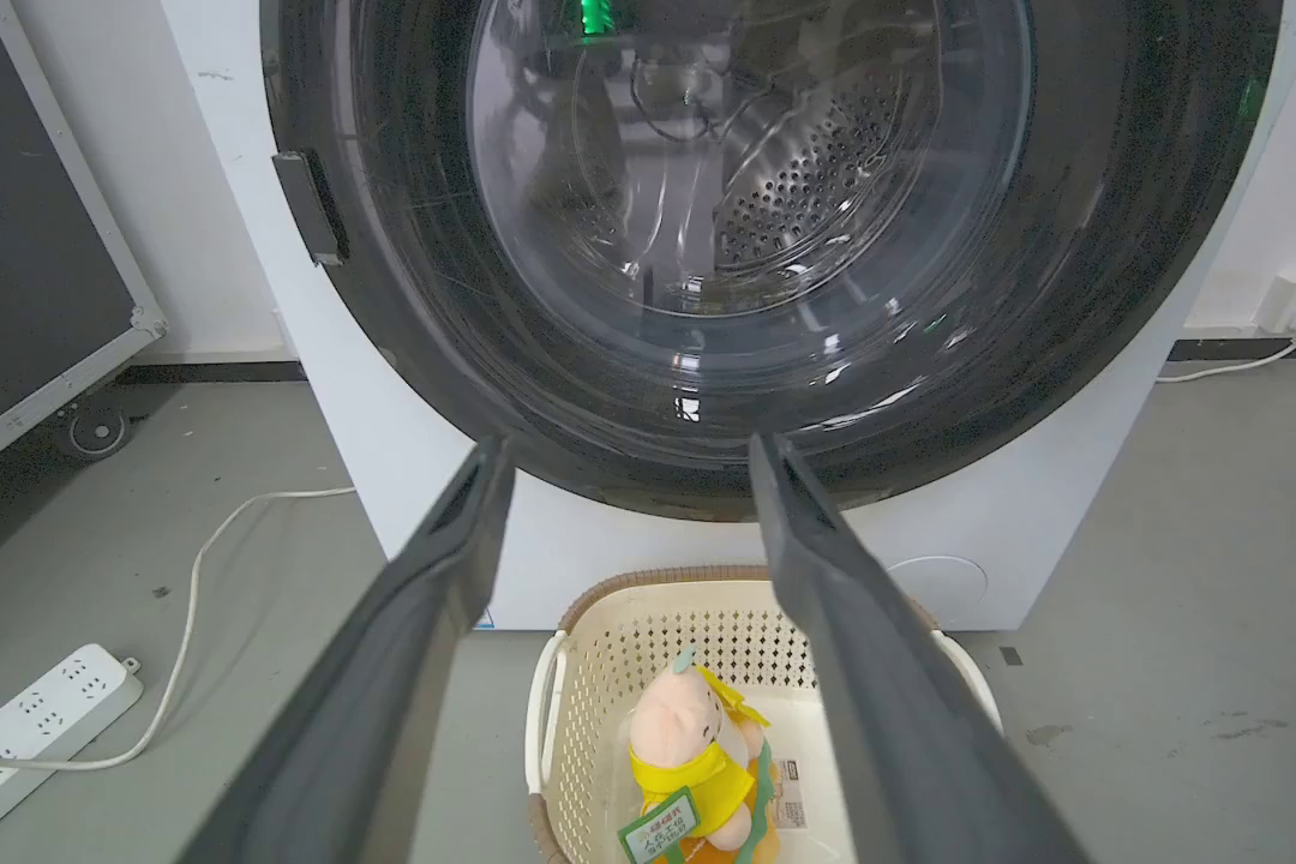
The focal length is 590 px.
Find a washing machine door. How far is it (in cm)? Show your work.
Location: (1097, 301)
Endpoints: (317, 261), (1191, 261)
Span in the image = 1191 - 317 = 874 px
Physical span ≈ 47.5 cm
Depth = focal length * physical span / span in the image = 590 * 47.5 / 874 = 32.1 cm
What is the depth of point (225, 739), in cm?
56.3
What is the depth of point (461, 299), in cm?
35.8
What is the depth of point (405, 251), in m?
0.34
